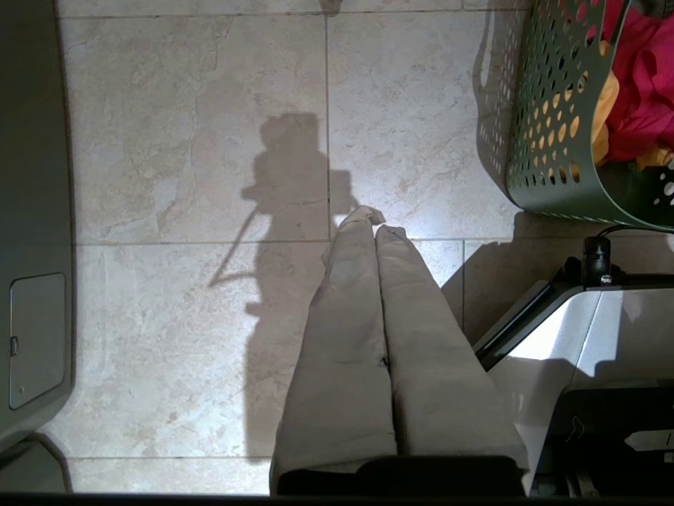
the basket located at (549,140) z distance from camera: 52.7 cm.
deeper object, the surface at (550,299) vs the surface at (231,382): The surface at (231,382).
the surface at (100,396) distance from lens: 76.3 cm.
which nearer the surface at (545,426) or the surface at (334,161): The surface at (545,426).
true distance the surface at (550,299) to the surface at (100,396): 71.3 cm.
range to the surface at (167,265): 74.0 cm.
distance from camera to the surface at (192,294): 74.2 cm.
